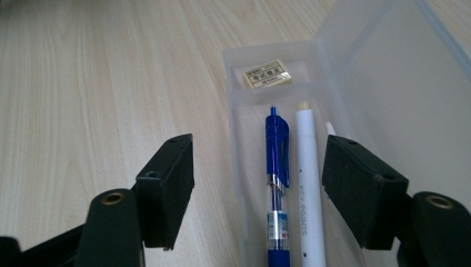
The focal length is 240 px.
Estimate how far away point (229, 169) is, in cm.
16.5
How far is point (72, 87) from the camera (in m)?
0.209
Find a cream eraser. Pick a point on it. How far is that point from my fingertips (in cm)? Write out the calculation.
Where the fingertips would meet: at (254, 147), depth: about 11.2 cm
Cream eraser: at (269, 75), depth: about 18.4 cm
Ahead = object depth - fingertip depth = 18.4 - 11.2 = 7.2 cm
Right of the fingertips: about 1.7 cm
Down from the fingertips: about -5.1 cm
Total distance = sqrt(ahead^2 + right^2 + down^2) = sqrt(7.2^2 + 1.7^2 + (-5.1)^2) = 9.0 cm
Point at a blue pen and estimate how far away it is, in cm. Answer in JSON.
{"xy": [277, 129], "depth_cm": 16.5}
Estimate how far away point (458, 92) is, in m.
0.090
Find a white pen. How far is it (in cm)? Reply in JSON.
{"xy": [312, 250], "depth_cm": 12.7}
